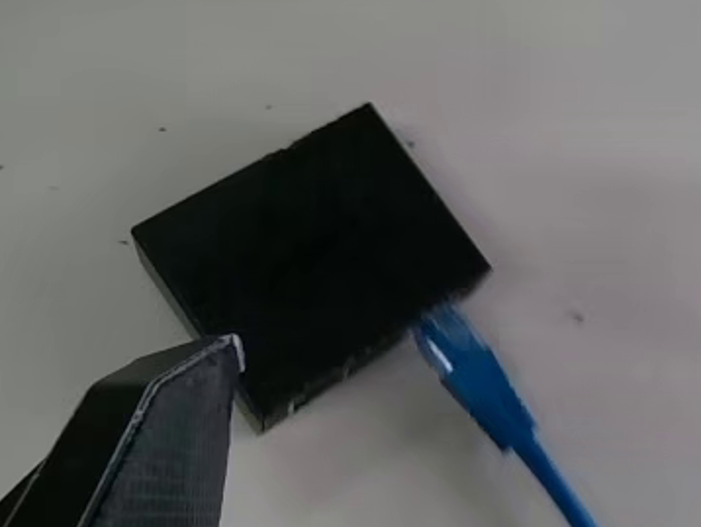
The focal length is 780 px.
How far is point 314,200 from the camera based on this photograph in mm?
159

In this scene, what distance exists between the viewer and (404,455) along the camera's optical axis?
15.5cm

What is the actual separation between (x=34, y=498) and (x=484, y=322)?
0.379 feet

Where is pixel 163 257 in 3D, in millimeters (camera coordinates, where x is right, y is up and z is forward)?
(-35, 1, 152)

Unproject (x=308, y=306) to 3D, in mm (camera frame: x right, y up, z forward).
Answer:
(-8, -8, 150)

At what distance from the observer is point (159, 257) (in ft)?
0.498

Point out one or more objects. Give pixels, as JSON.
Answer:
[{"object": "blue Ethernet cable", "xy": [564, 498]}]

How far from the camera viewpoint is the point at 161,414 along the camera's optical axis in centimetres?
7.7

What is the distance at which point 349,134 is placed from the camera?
0.167 meters

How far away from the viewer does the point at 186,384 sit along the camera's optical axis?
85 millimetres

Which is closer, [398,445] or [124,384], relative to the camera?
[124,384]

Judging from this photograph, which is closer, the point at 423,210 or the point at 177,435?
the point at 177,435

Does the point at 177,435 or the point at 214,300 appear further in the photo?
the point at 214,300

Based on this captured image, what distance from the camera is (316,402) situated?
0.520 feet

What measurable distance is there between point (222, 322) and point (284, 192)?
0.098ft

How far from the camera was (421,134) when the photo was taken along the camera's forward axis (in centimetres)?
18.2

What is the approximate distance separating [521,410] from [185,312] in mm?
69
